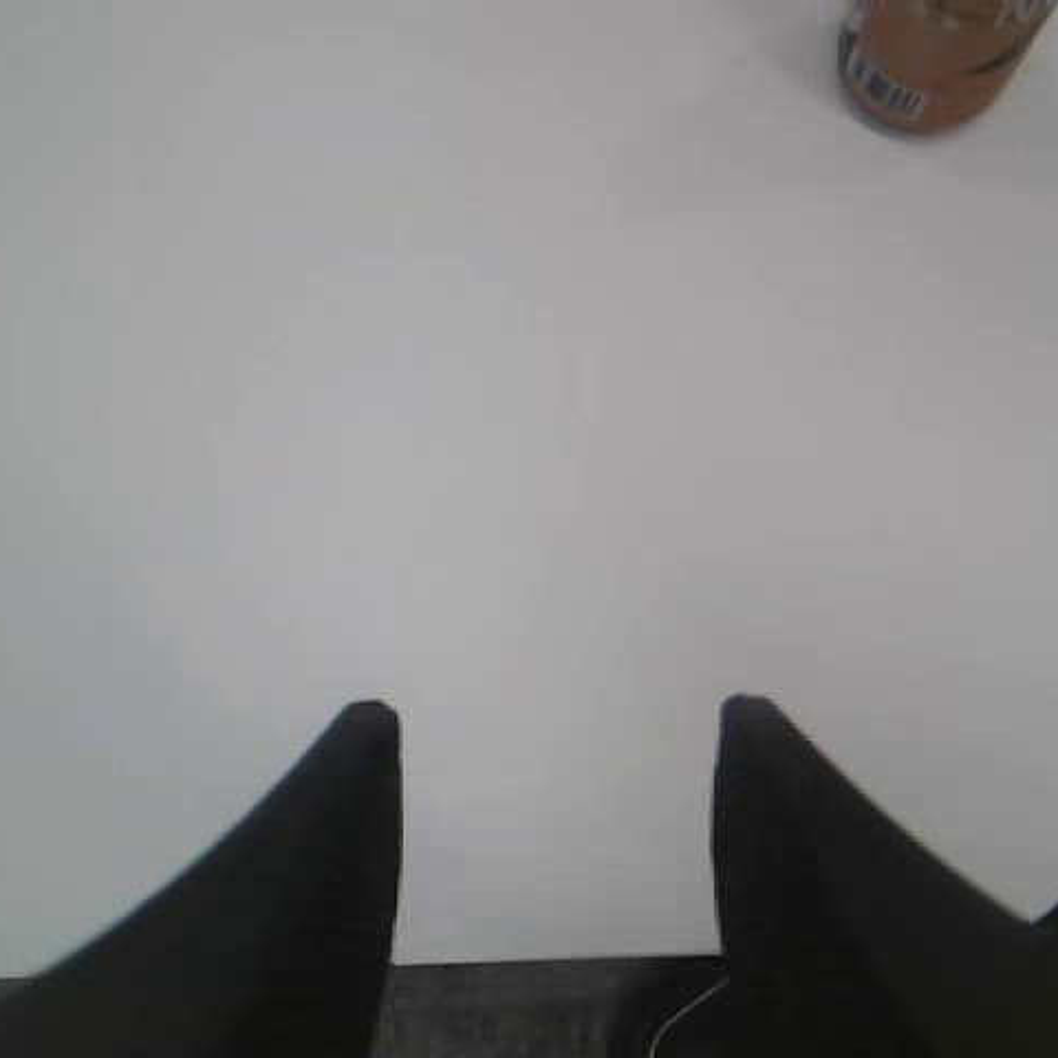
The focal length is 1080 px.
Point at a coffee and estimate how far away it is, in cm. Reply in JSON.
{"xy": [926, 62], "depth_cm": 32.5}
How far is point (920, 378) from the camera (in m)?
0.34
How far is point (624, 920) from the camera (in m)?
0.29
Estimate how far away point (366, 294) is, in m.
0.35
